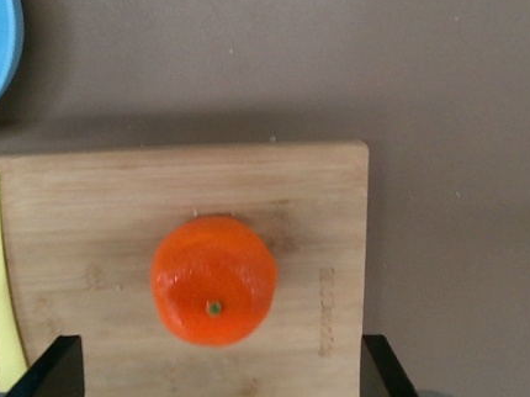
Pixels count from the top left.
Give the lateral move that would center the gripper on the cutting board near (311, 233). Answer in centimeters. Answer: right 4.8 cm
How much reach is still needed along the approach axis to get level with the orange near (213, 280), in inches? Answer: about 3.7 in
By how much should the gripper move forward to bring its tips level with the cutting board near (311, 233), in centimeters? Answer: about 15.1 cm
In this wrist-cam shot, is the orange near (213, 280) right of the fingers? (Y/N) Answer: N
